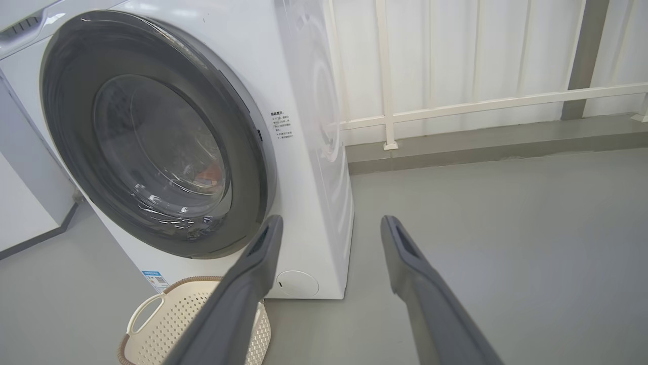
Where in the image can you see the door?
(157, 136)

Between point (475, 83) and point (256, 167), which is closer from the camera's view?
point (256, 167)

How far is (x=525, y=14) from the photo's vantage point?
0.884 m

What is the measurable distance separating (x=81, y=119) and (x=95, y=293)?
2.258ft

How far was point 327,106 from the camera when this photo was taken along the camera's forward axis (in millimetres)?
538

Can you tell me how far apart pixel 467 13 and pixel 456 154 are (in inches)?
20.99

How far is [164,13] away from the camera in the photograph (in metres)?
0.342

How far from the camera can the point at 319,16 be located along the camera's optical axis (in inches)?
20.59

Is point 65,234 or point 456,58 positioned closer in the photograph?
point 456,58

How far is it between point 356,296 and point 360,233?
9.27 inches

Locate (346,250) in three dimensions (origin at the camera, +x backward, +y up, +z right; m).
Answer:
(-0.625, -0.181, 0.060)

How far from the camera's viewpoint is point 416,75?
1.019 meters

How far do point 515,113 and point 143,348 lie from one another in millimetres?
1507

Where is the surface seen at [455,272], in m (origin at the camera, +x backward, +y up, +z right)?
(-0.586, -0.225, 0.317)

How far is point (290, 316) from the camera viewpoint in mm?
580

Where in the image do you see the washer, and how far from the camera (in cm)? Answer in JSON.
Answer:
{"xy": [314, 167], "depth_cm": 43.4}

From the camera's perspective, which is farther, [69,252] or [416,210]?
[69,252]

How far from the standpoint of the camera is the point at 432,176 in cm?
101.3

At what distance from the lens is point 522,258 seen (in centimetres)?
57.8
